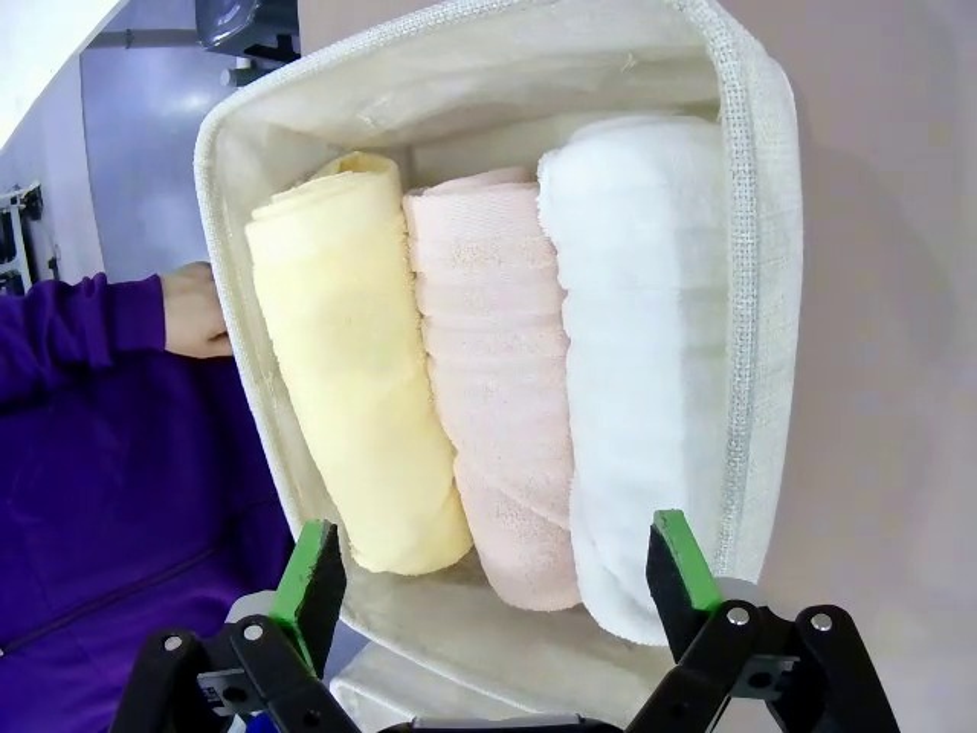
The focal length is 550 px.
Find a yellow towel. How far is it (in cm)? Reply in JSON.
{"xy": [359, 374], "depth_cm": 23.9}
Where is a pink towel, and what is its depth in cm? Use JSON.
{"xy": [490, 368], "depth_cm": 22.9}
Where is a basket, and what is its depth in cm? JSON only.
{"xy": [754, 277], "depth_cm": 11.7}
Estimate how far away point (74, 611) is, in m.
0.334
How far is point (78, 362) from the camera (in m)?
0.399
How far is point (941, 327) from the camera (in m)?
0.184
